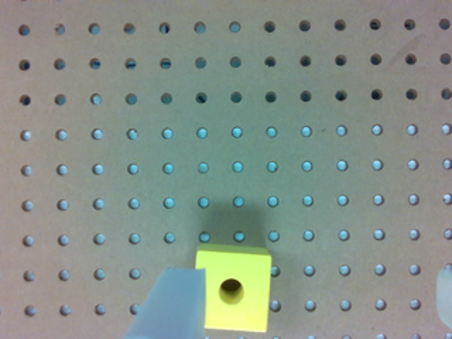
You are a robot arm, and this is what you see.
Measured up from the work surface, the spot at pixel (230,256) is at 0.030m.
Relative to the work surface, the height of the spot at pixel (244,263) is 0.030m.
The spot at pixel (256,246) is 0.000m above the work surface.
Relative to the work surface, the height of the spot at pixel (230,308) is 0.030m.
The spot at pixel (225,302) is 0.029m above the work surface.
